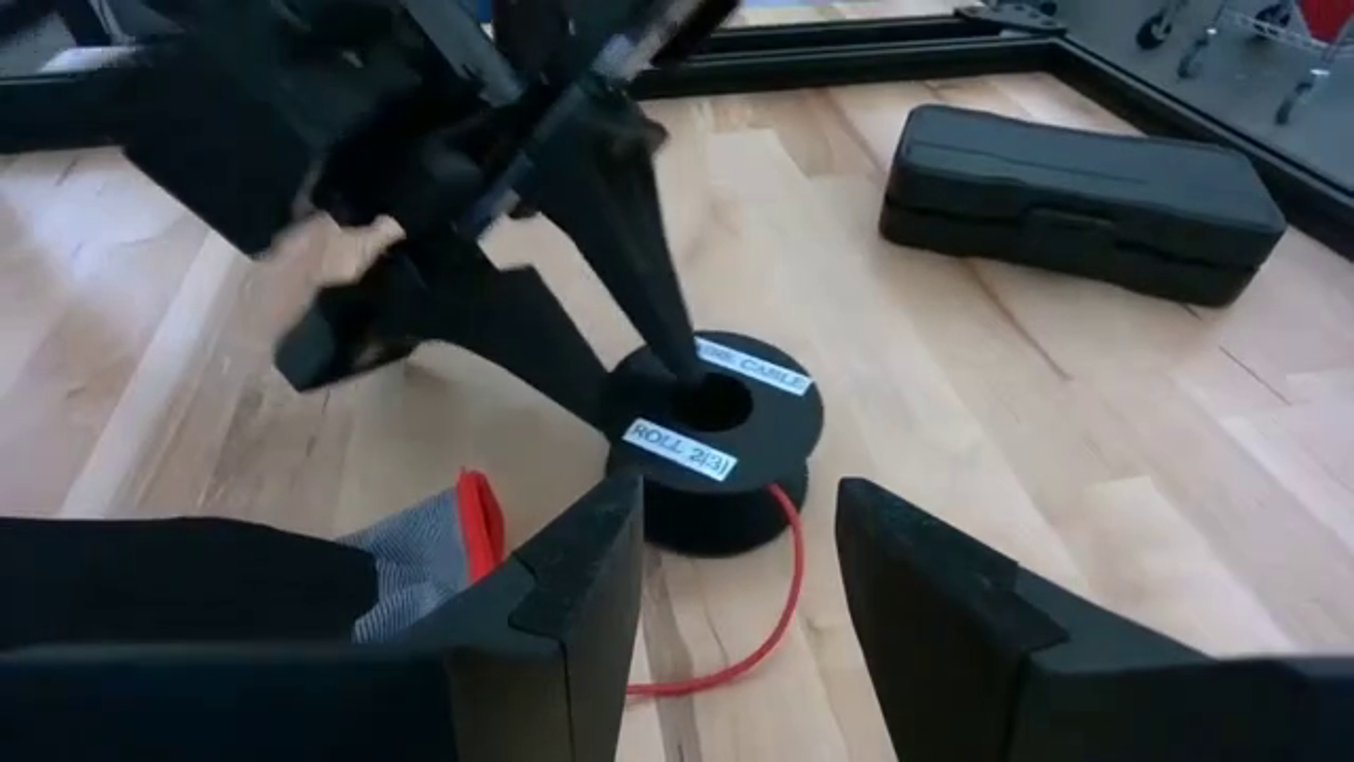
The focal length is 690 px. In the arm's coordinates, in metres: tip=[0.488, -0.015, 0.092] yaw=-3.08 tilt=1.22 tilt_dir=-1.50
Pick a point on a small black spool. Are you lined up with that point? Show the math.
Small black spool: at (741, 415)
Spot straight below the gripper: (734, 738)
Gap right in the picture ≈ 0.006 m
Gap up in the picture ≈ 0.084 m
Picture right, in the arm's axes = (cos(yaw), sin(yaw)) = (cos(-3.08), sin(-3.08)) = (-0.998, -0.062)
Picture up, in the arm's axes = (-sin(yaw), cos(yaw)) = (0.062, -0.998)
Move = gap right · picture right + gap up · picture up = 0.006 · (-0.998, -0.062) + 0.084 · (0.062, -0.998) = (-0.001, -0.084) m
Goal = tip + move = (0.488, -0.015) + (-0.001, -0.084) = (0.487, -0.099) m
Length of the move = √((-0.001)² + (-0.084)²) = 0.084 m
Lined up (within 0.02 m)? 0.084 ≥ 0.02, so no
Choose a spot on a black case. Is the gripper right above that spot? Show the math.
Black case: at (1145, 212)
Spot straight below the gripper: (734, 738)
Gap right in the picture ≈ 0.181 m
Gap up in the picture ≈ 0.190 m
Picture right, in the arm's axes = (cos(yaw), sin(yaw)) = (cos(-3.08), sin(-3.08)) = (-0.998, -0.062)
Picture up, in the arm's axes = (-sin(yaw), cos(yaw)) = (0.062, -0.998)
Move = gap right · picture right + gap up · picture up = 0.181 · (-0.998, -0.062) + 0.190 · (0.062, -0.998) = (-0.169, -0.201) m
Goal = tip + move = (0.488, -0.015) + (-0.169, -0.201) = (0.319, -0.216) m
Length of the move = √((-0.169)² + (-0.201)²) = 0.263 m
Lined up (within 0.02 m)? 0.263 ≥ 0.02, so no
